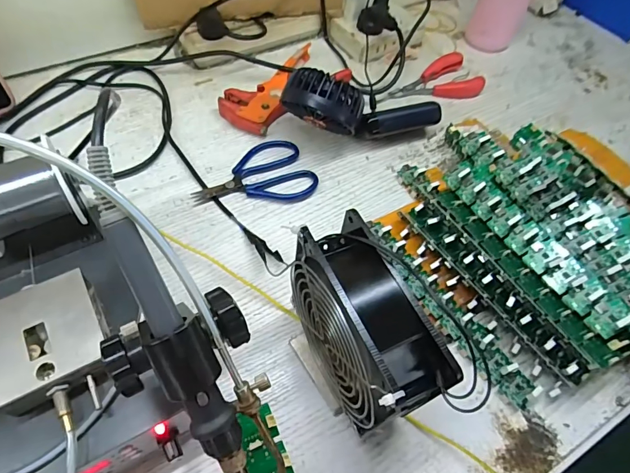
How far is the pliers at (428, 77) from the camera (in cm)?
52.5
